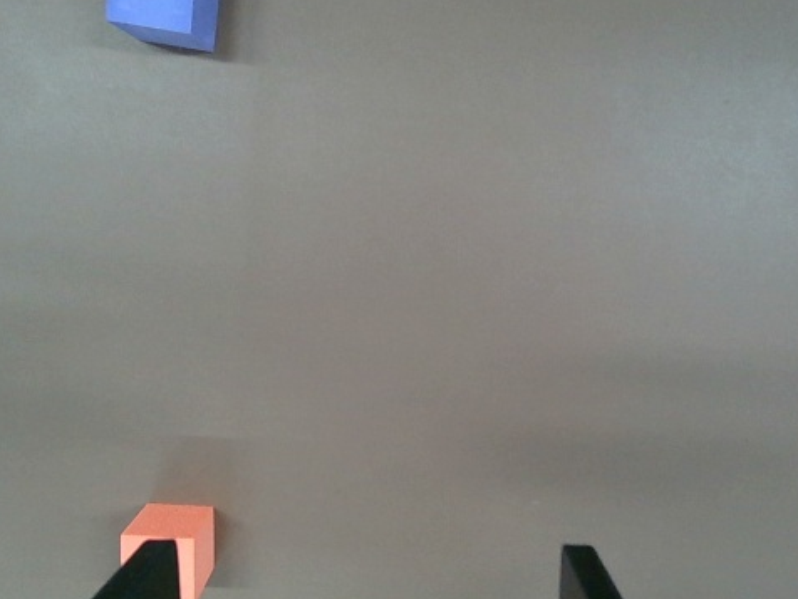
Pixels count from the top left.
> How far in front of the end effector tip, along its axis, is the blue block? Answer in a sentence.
Projected onto the approach axis, the distance from the fingertips to the blue block comes to 322 mm.
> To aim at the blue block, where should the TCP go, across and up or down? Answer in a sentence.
The sideways and vertical offset from the gripper's axis to the blue block is 166 mm left and 248 mm up.
